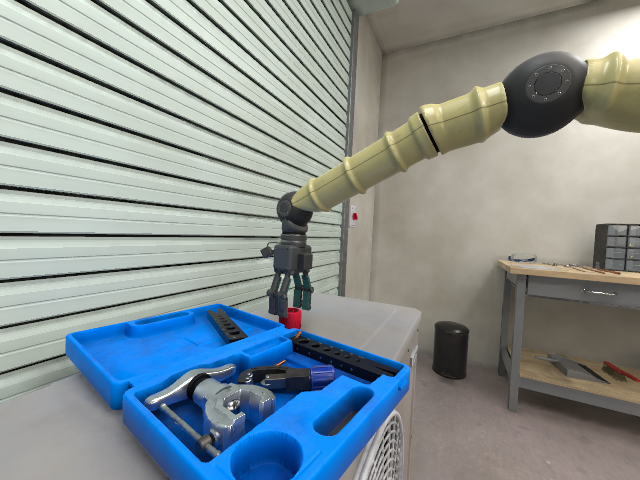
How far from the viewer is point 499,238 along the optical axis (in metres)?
2.235

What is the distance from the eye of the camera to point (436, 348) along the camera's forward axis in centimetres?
215.6

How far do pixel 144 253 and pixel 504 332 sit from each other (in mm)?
2466

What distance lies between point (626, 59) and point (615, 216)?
2.302 meters

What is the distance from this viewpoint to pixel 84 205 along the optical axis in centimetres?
57.8

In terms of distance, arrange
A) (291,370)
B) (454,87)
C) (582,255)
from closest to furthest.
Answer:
(291,370) → (582,255) → (454,87)

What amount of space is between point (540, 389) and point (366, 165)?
196.4cm

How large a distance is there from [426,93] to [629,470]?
107.49 inches

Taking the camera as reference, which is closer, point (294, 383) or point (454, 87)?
point (294, 383)

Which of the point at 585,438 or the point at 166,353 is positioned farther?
the point at 585,438

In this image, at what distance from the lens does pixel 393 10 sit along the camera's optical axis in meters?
2.139

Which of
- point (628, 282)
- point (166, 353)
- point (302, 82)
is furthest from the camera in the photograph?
point (628, 282)

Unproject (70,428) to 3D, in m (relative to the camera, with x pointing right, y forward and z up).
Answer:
(-0.285, 0.315, -0.215)

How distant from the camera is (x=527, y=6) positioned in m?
2.044

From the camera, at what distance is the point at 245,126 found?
99.3 cm

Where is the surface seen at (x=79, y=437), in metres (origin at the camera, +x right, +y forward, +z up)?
(-0.264, 0.302, -0.217)

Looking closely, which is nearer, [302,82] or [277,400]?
[277,400]

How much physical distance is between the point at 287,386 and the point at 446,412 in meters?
1.739

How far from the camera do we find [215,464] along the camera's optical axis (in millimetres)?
232

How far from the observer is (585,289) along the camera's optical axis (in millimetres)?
1545

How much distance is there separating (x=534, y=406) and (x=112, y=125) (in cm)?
255.5

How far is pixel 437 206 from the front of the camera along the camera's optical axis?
96.25 inches

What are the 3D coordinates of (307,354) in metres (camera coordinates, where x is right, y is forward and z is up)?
(-0.022, 0.490, -0.204)
